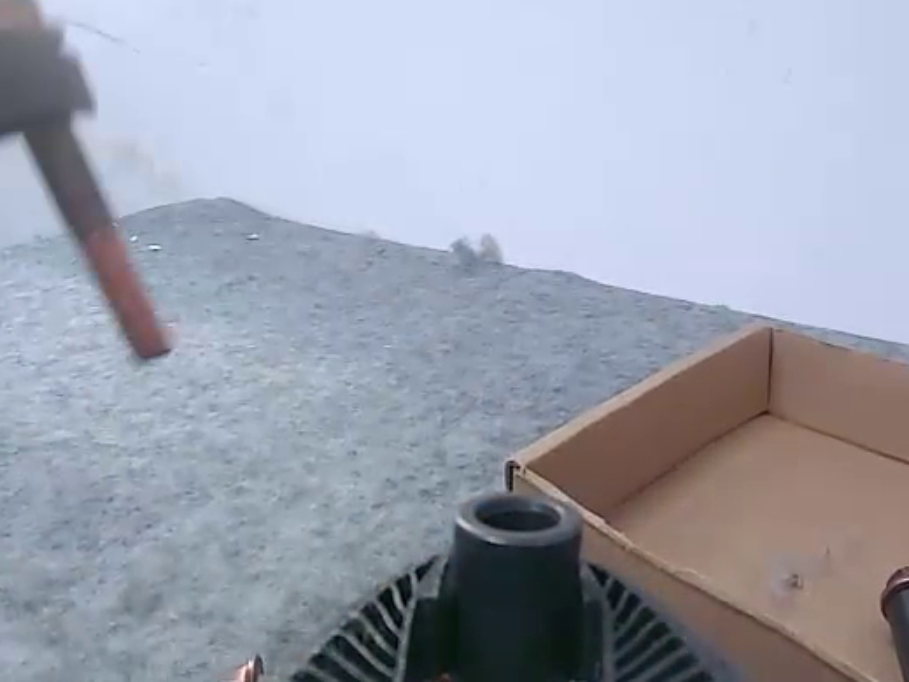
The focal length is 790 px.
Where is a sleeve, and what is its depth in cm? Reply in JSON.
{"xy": [512, 639], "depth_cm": 11.0}
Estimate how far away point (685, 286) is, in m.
0.485
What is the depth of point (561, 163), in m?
0.493
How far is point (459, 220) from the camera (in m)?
0.551
